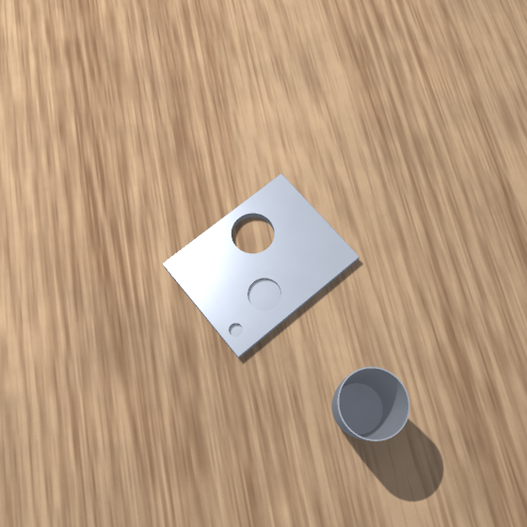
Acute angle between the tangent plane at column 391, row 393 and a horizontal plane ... 87°
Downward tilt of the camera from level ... 72°
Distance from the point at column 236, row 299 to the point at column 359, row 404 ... 0.142 m
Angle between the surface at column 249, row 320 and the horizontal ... 0°
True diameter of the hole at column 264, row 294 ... 0.031 m
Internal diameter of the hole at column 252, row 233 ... 0.041 m
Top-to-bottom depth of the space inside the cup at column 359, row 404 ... 0.071 m
